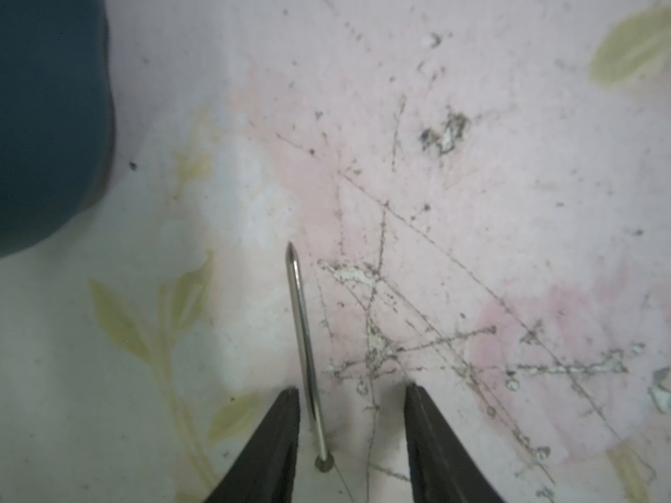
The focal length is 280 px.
In this image, the depth of the surface at 159,239 is roughly 8.7 cm.
In camera coordinates, the surface at 348,38 has a depth of 7.0 cm.
From the lens, the surface at 661,326 is about 8.4 cm away.
A string stretched from the surface at 110,309 to the surface at 430,128 would measure 11.0 cm.
From the surface at 159,239 to the surface at 46,206 it is 2.6 cm.
The additional distance from the camera to the surface at 110,309, beyond the surface at 46,206, is 3.0 cm.
The estimated depth of the surface at 646,203 from the camera is 7.5 cm.
